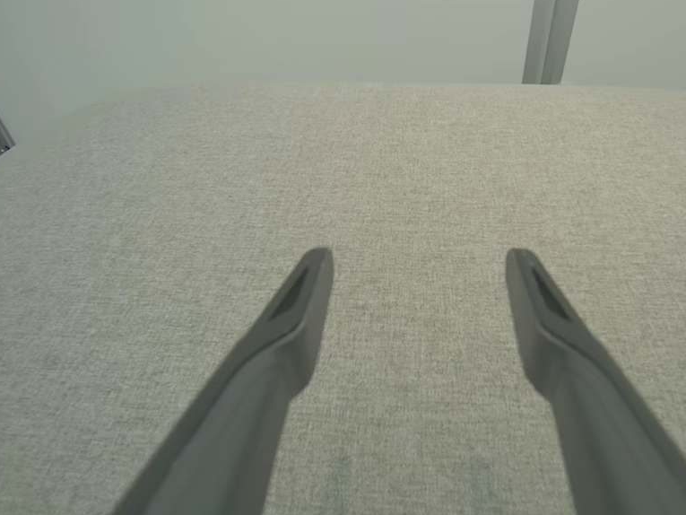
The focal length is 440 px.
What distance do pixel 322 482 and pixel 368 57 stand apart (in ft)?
2.213

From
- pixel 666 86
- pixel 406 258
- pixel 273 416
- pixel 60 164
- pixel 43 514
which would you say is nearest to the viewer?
pixel 273 416

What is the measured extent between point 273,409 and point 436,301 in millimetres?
133

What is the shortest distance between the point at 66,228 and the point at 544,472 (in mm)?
278

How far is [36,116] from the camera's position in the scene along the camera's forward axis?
866mm

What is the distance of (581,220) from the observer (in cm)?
22.2

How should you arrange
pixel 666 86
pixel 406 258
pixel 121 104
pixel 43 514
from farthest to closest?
1. pixel 666 86
2. pixel 121 104
3. pixel 406 258
4. pixel 43 514

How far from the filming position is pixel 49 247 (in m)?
0.261

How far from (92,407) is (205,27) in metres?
0.675

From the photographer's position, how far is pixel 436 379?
0.567 ft

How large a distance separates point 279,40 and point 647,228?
2.108 feet

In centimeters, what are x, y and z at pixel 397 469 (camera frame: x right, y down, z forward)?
(2.0, 7.4, 15.4)

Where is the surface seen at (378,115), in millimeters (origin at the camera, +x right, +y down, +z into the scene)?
(30, -115, 343)

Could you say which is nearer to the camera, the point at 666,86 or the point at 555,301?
the point at 555,301

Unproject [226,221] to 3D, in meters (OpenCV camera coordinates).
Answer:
(-0.065, -0.022, 0.258)

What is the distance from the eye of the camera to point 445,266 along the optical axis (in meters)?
0.213

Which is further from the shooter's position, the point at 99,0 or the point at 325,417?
the point at 99,0

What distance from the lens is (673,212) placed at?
21.8 centimetres

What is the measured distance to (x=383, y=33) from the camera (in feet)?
2.170

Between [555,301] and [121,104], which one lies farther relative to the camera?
[121,104]

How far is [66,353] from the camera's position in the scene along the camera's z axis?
8.08 inches

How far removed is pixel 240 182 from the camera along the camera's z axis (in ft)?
0.938

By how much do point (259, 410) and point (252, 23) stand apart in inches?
28.96
